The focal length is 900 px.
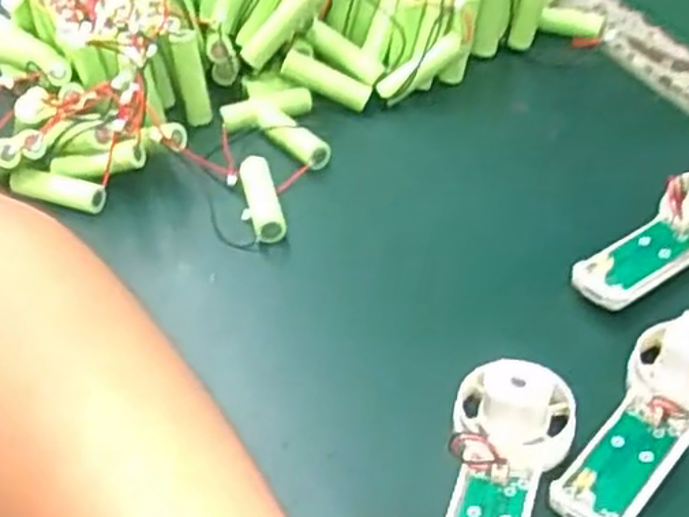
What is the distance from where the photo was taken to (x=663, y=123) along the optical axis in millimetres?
483

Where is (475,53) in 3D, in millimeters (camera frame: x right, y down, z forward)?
(75, -118, 525)

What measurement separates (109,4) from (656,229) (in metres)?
0.317

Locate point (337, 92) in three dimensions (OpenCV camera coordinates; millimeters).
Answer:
(-4, -89, 484)

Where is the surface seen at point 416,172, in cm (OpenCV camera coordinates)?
(3.7, -4.4, 46.9)

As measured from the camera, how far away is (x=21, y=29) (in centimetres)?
54.8

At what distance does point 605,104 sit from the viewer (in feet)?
1.640

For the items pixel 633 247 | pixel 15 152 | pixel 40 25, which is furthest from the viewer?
pixel 40 25

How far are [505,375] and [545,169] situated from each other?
0.194 metres

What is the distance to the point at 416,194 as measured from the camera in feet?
1.509

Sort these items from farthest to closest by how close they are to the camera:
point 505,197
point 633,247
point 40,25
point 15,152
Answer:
point 40,25, point 505,197, point 15,152, point 633,247

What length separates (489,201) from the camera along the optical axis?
0.457m

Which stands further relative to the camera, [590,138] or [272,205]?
[590,138]

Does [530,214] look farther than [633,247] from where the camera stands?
Yes

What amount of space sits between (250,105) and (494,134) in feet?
0.434

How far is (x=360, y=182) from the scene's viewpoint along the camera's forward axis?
0.458 m

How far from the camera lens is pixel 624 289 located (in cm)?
36.0

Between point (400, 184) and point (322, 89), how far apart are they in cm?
7.3

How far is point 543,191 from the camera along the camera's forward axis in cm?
46.1

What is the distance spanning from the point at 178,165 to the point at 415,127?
0.436 ft

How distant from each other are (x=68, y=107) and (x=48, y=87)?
4.8 centimetres

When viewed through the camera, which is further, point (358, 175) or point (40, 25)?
point (40, 25)

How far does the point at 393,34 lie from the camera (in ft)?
1.614
